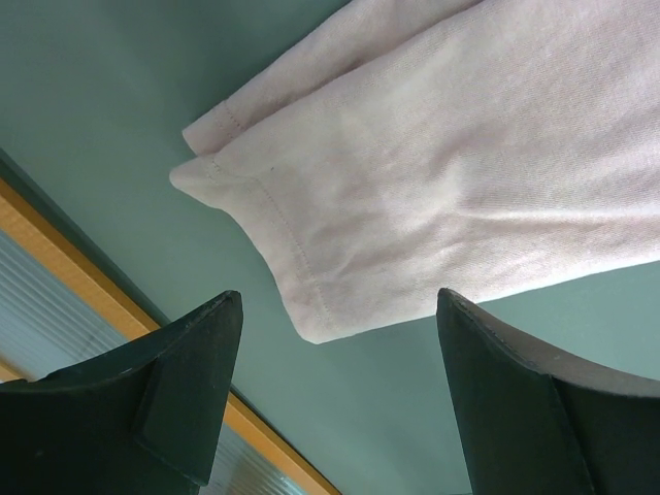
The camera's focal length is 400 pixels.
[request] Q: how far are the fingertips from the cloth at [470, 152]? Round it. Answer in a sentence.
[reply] From the fingertips, the distance to the cloth at [470, 152] comes to 0.08 meters.
